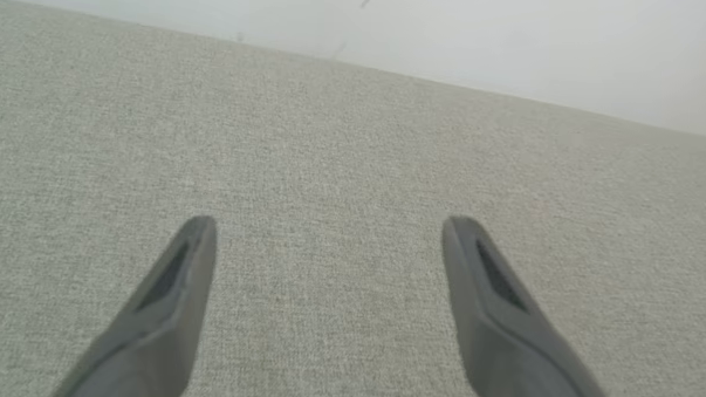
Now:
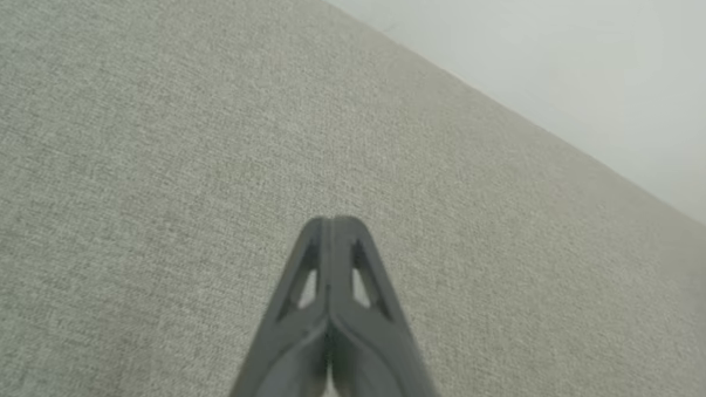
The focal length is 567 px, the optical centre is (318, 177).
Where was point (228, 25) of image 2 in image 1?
[134, 103]
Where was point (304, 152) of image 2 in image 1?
[231, 207]
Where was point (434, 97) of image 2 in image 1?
[379, 104]
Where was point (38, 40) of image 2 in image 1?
out of view
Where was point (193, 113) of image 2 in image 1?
[100, 204]
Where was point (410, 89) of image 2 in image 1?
[349, 105]
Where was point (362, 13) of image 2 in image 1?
[306, 43]
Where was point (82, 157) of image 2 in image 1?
out of view
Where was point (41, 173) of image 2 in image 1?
out of view
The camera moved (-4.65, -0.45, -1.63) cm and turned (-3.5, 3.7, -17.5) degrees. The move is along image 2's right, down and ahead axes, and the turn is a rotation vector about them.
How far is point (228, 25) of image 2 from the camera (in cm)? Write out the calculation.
Match in image 1: (134, 103)
Lens distortion: small
Without the rotation = (134, 103) rotated by (3.5, -3.7, 17.5) degrees = (128, 6)
Disparity in x = 128 − 228 = -100 px
Pixels from centre = 128 − 318 = -190 px
Depth = (focal length × move right − pixels from centre × move ahead) ÷ disparity = (567 × (-4.65) − (-190) × (-1.63)) ÷ (-100) = (-2636.55 − 309.7) ÷ (-100) = -2946.25 ÷ (-100) = 29.5 cm
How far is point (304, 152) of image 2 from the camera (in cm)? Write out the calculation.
Match in image 1: (231, 207)
Lens distortion: small
Without the rotation = (231, 207) rotated by (3.5, -3.7, 17.5) degrees = (194, 140)
Disparity in x = 194 − 304 = -110 px
Pixels from centre = 194 − 318 = -124 px
Depth = (focal length × move right − pixels from centre × move ahead) ÷ disparity = (567 × (-4.65) − (-124) × (-1.63)) ÷ (-110) = (-2636.55 − 202.12) ÷ (-110) = -2838.67 ÷ (-110) = 25.8 cm
